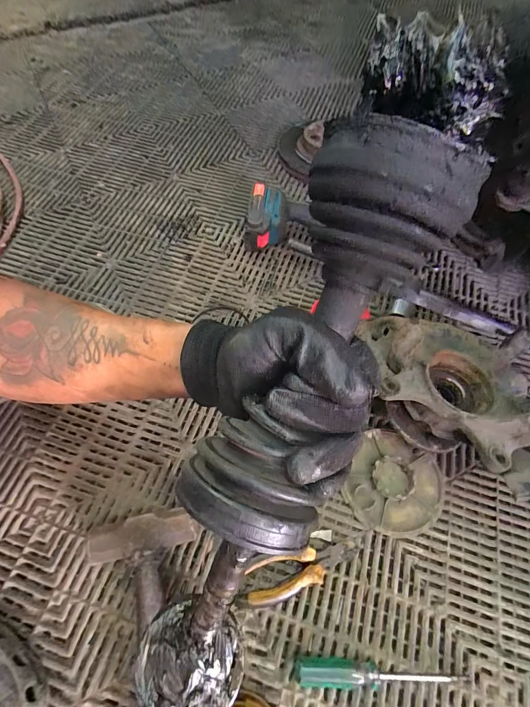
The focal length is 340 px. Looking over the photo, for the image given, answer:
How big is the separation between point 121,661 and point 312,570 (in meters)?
0.23

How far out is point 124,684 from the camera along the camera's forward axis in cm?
34.9

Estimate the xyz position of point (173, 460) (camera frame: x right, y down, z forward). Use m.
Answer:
(-0.130, 0.153, 0.474)

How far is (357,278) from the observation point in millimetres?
175

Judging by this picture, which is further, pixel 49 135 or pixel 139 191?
pixel 49 135

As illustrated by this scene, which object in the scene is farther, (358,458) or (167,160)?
(167,160)

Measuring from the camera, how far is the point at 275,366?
0.19m

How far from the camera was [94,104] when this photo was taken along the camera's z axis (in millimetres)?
848

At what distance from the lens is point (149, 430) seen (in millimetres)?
494

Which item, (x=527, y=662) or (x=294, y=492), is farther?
(x=527, y=662)

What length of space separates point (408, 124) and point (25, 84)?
1141 mm

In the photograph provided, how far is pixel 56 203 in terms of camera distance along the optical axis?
0.71 meters

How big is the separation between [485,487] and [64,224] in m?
0.85

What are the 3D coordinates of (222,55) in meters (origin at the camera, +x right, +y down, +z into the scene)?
(-0.112, -0.768, 0.925)

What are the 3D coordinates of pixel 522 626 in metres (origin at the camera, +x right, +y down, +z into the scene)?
(0.296, 0.316, 0.378)

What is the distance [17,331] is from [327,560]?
1.317 ft

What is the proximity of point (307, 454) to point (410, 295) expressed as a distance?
19.62 inches

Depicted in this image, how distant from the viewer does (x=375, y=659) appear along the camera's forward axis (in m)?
0.36

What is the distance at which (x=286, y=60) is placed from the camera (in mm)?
930

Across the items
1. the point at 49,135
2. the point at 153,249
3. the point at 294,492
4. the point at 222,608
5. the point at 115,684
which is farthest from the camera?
the point at 49,135

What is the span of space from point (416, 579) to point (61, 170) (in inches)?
38.55

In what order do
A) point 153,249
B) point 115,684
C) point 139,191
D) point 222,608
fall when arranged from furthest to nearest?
point 139,191 → point 153,249 → point 115,684 → point 222,608

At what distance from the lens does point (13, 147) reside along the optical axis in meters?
0.77
